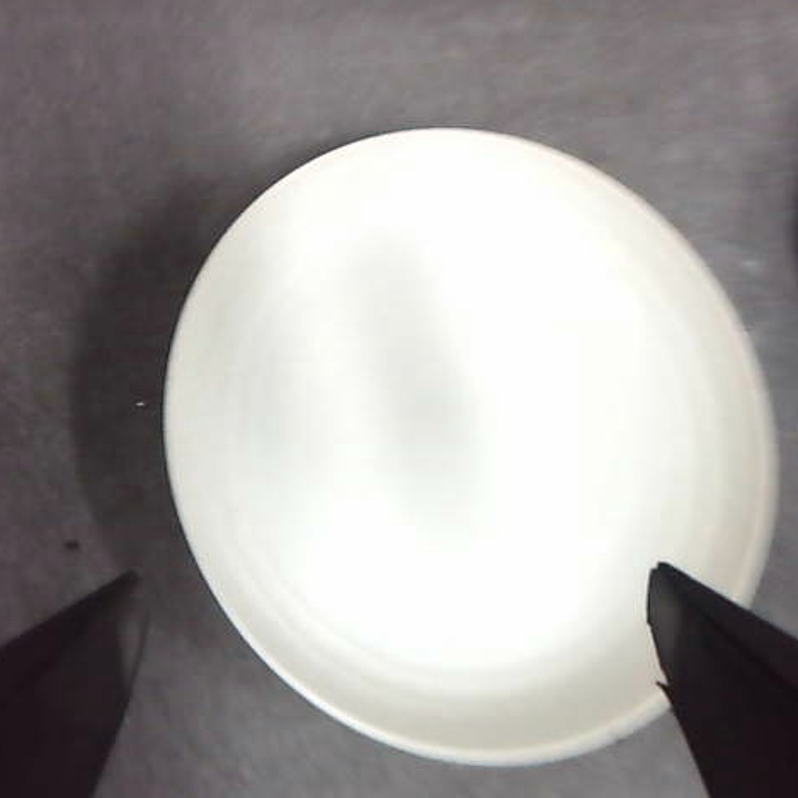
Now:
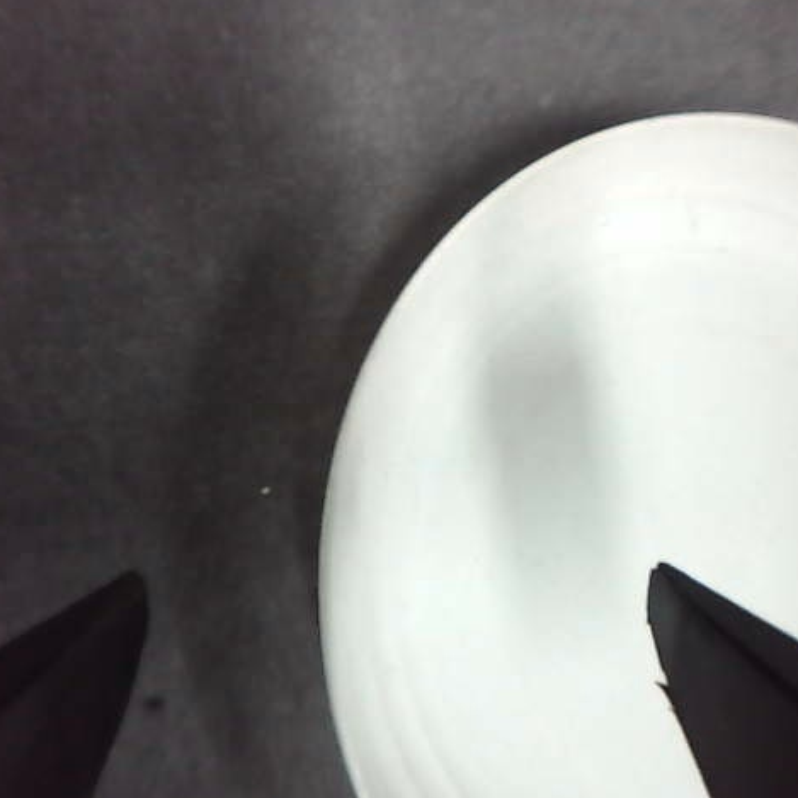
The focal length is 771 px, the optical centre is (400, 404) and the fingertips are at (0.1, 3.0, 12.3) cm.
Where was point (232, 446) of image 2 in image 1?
[114, 375]
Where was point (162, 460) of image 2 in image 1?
[66, 386]
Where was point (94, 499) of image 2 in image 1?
[21, 412]
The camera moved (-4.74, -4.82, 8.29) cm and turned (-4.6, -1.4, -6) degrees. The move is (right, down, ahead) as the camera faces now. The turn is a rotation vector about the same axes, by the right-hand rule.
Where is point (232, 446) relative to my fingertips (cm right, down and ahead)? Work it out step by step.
Match in image 1: (114, 375)
Lens distortion: small
With the camera's turn undone = (114, 375) rotated by (4.6, 1.4, 6) degrees = (141, 284)
Shift in y = 284 - 446 = -162 px
Pixels from centre = 284 - 404 = -120 px
Depth = (focal length × move down - pixels from centre × move ahead) / shift = (771 × (-4.82) - (-120) × 8.29) / (-162) = (-3716.22 - (-994.8)) / (-162) = -2721.42 / (-162) = 16.8 cm
Right of the camera = (x - centre x) × depth / focal length = (232 - 400) × 16.8 / 771 = -3.7 cm
Down from the camera = (y - centre y) × depth / focal length = (446 - 404) × 16.8 / 771 = 0.9 cm
From the fingertips = (right, down, depth) - fingertips = (-3.7, 0.9, 16.8) - (0.1, 3.0, 12.3) = (-3.8, -2.1, 4.5) cm
Would closing now pinch that exact spot? no
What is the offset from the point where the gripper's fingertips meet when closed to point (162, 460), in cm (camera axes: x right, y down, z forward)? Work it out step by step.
Match in image 1: (66, 386)
Lens distortion: small
With the camera's turn undone = (66, 386) rotated by (4.6, 1.4, 6) degrees = (93, 291)
Shift in y = 291 - 460 = -169 px
Pixels from centre = 291 - 404 = -113 px
Depth = (focal length × move down - pixels from centre × move ahead) / shift = (771 × (-4.82) - (-113) × 8.29) / (-169) = (-3716.22 - (-936.77)) / (-169) = -2779.45 / (-169) = 16.4 cm
Right of the camera = (x - centre x) × depth / focal length = (162 - 400) × 16.4 / 771 = -5.1 cm
Down from the camera = (y - centre y) × depth / focal length = (460 - 404) × 16.4 / 771 = 1.2 cm
From the fingertips = (right, down, depth) - fingertips = (-5.1, 1.2, 16.4) - (0.1, 3.0, 12.3) = (-5.2, -1.8, 4.1) cm
Would closing now pinch that exact spot? no
